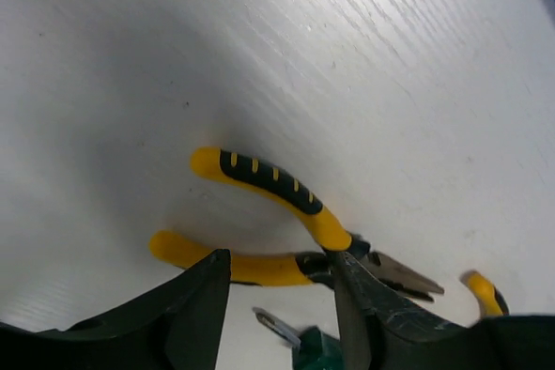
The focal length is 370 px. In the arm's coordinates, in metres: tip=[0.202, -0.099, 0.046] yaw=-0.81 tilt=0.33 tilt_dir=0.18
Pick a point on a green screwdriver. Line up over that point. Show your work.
Green screwdriver: pixel (317, 360)
Where the gripper would land: (269, 212)
Gap right in the image ≈ 0.023 m
Gap up in the image ≈ -0.098 m
Image right, in the arm's axes = (cos(yaw), sin(yaw)) = (cos(-0.81), sin(-0.81)) = (0.689, -0.724)
Image up, in the arm's axes = (-sin(yaw), cos(yaw)) = (0.724, 0.689)
Move = gap right × image right + gap up × image up = 0.023 × (0.689, -0.724) + (-0.098) × (0.724, 0.689) = (-0.055, -0.084) m
Goal = tip + move = (0.202, -0.099) + (-0.055, -0.084) = (0.147, -0.183) m
Distance to move = √((-0.055)² + (-0.084)²) = 0.100 m
Lined up before moving (within 0.02 m)? 0.100 ≥ 0.02, so no
